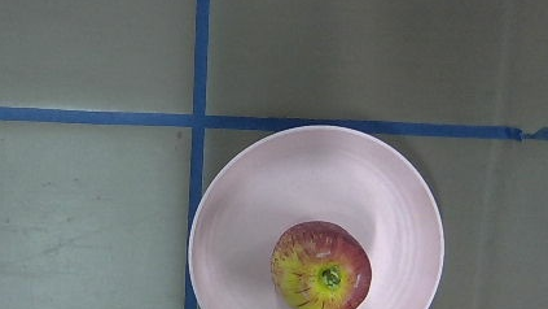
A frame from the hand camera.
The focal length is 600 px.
| the apple aperture needed | 3 inches |
